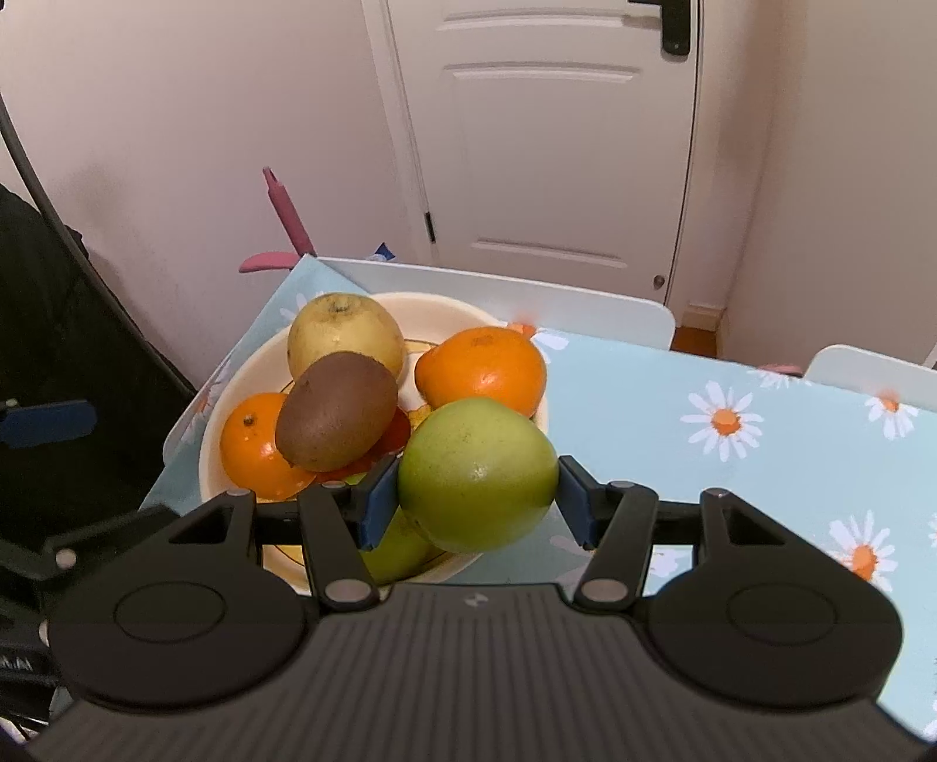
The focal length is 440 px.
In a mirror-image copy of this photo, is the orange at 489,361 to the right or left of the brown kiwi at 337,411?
left

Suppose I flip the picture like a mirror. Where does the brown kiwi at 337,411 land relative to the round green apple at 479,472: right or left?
right

